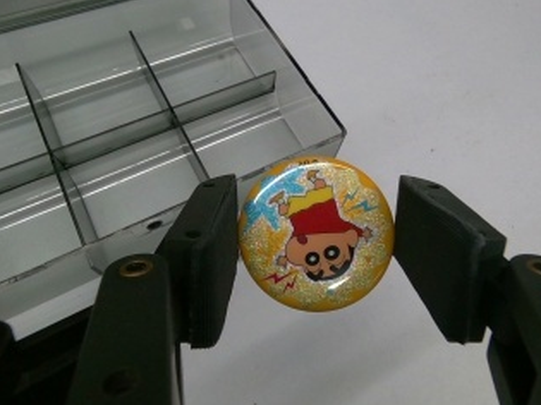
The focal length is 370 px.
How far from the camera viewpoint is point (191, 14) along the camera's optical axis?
226 mm

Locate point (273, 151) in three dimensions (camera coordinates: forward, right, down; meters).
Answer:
(0.205, 0.002, -0.028)

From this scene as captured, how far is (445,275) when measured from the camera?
0.081m

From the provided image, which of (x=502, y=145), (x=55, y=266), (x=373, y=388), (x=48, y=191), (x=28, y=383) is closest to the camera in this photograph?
(x=28, y=383)

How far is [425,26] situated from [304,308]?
232mm

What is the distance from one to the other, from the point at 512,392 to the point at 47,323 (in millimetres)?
175

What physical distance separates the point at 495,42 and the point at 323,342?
0.233 m

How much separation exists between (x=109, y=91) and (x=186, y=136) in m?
0.070

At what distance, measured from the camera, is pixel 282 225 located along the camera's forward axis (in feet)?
0.315

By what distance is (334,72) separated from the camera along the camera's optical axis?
22.2cm

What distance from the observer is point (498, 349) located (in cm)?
6.8

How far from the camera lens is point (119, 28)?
213 millimetres

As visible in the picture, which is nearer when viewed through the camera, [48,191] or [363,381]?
[363,381]

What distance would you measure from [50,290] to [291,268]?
11.6cm

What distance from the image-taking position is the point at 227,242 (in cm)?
8.9

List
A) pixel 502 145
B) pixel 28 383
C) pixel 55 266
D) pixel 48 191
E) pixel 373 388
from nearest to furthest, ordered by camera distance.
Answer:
pixel 28 383
pixel 55 266
pixel 373 388
pixel 48 191
pixel 502 145

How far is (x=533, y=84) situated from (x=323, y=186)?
22.2 cm

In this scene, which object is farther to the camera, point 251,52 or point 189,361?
point 251,52

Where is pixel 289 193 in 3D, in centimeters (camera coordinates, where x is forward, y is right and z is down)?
(9.6, 0.5, -0.2)

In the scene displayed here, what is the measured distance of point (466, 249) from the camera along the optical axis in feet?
0.243

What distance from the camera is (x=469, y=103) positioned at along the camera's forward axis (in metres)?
0.221

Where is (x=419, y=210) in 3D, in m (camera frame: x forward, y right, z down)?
(0.090, 0.037, 0.002)

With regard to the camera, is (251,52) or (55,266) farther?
(251,52)
